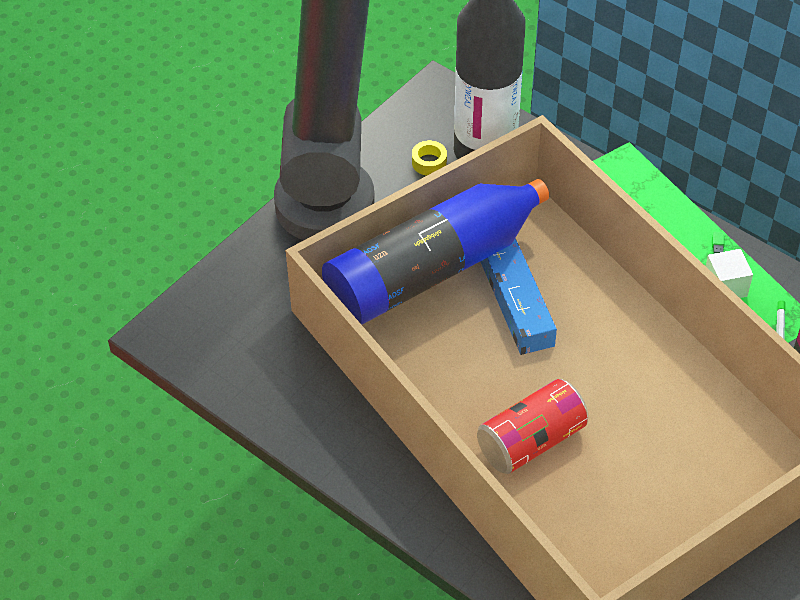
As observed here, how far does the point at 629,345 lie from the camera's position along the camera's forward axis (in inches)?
78.90

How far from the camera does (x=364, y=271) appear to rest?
1.92m

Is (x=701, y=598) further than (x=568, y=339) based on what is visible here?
No

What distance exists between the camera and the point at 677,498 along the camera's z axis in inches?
73.40

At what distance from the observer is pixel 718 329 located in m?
1.95

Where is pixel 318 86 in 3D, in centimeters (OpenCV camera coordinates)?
(-9.9, -25.8, 193.0)

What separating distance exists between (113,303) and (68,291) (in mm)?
93

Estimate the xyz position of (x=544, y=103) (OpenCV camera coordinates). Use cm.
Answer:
(24.5, -33.3, 270.2)

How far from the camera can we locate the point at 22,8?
352.3 cm

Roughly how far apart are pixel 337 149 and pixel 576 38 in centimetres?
68.8

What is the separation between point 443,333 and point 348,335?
6.42 inches

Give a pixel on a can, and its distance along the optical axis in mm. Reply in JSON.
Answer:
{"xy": [532, 426], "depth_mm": 1854}

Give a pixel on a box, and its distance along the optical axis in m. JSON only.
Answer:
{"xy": [520, 300], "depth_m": 2.003}

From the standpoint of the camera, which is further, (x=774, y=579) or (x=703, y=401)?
(x=703, y=401)

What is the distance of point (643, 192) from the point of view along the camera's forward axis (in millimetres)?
2169

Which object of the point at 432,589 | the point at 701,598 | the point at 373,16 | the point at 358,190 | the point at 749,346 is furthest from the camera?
the point at 373,16

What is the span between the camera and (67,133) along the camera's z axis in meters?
3.28

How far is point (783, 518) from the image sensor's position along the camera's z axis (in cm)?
181.4

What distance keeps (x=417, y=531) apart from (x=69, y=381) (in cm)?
122.2
